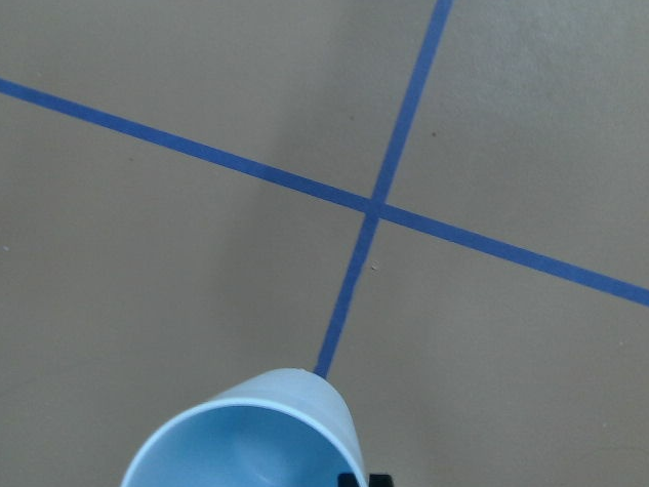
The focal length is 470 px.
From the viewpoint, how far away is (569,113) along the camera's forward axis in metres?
0.295

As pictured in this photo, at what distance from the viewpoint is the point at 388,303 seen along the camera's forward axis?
31.8 cm

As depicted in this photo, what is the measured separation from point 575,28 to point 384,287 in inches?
7.91

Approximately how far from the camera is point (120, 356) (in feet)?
1.140

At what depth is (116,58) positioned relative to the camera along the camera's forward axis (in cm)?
33.5

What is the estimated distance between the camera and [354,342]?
0.323 meters

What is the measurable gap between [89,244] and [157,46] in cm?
15.0

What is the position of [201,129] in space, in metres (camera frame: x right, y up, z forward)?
(-0.086, 0.079, 0.329)

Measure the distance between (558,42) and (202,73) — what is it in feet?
0.761

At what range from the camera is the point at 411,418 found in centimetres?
32.0

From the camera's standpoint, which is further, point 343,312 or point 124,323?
point 124,323

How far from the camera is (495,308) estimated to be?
30.8 centimetres

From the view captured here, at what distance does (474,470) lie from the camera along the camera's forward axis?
31.7 cm

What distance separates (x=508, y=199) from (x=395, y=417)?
0.536ft

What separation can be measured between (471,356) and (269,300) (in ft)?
0.461

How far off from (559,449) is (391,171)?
0.212 m

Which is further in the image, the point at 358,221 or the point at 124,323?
the point at 124,323

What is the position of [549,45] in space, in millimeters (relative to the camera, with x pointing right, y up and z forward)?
(140, 123, 294)

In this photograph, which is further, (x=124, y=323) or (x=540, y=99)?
(x=124, y=323)

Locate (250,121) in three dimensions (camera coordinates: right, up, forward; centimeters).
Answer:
(-5.1, 8.4, 32.4)

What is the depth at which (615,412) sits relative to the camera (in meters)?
0.302
